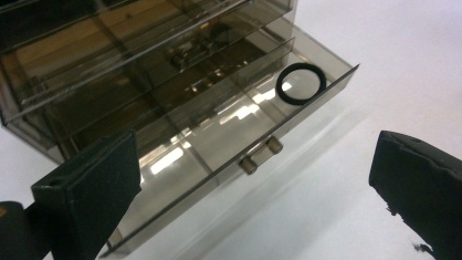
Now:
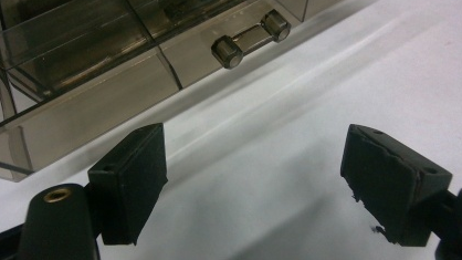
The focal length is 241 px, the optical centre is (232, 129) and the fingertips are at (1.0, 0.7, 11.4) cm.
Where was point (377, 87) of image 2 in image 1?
[334, 165]
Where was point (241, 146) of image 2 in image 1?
[251, 216]
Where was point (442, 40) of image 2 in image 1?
[369, 129]
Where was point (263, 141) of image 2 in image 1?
[267, 210]
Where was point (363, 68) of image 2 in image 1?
[324, 151]
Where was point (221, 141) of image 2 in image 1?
[237, 213]
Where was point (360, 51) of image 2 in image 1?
[322, 139]
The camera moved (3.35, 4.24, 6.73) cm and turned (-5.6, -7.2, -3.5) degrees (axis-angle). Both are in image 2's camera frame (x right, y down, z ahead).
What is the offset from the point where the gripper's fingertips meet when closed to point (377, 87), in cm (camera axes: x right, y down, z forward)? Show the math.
Match in image 1: (334, 165)
Lens distortion: small
Without the rotation = (334, 165) rotated by (5.6, 7.2, 3.5) degrees = (369, 150)
Parallax in y = 150 - 87 = 63 px
Pixels from centre = 150 - 129 = 21 px
Depth = (focal length * move down - pixels from centre * move ahead) / parallax = (241 * 4.24 - 21 * 6.73) / 63 = (1021.84 - 141.33) / 63 = 880.51 / 63 = 14.0 cm
Right of the camera = (x - centre x) * depth / focal length = (377 - 232) * 14.0 / 241 = 8.4 cm
Down from the camera = (y - centre y) * depth / focal length = (87 - 129) * 14.0 / 241 = -2.4 cm
From the fingertips = (right, down, depth) - fingertips = (8.4, -2.4, 14.0) - (1.0, 0.7, 11.4) = (7.4, -3.1, 2.6) cm
Between the fingers? no
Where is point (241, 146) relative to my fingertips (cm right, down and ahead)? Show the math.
Match in image 1: (251, 216)
Lens distortion: small
Without the rotation = (251, 216) rotated by (5.6, 7.2, 3.5) degrees = (276, 193)
Parallax in y = 193 - 146 = 47 px
Pixels from centre = 193 - 129 = 64 px
Depth = (focal length * move down - pixels from centre * move ahead) / parallax = (241 * 4.24 - 64 * 6.73) / 47 = (1021.84 - 430.72) / 47 = 591.12 / 47 = 12.6 cm
Right of the camera = (x - centre x) * depth / focal length = (241 - 232) * 12.6 / 241 = 0.5 cm
Down from the camera = (y - centre y) * depth / focal length = (146 - 129) * 12.6 / 241 = 0.9 cm
From the fingertips = (right, down, depth) - fingertips = (0.5, 0.9, 12.6) - (1.0, 0.7, 11.4) = (-0.5, 0.2, 1.2) cm
Between the fingers? maybe
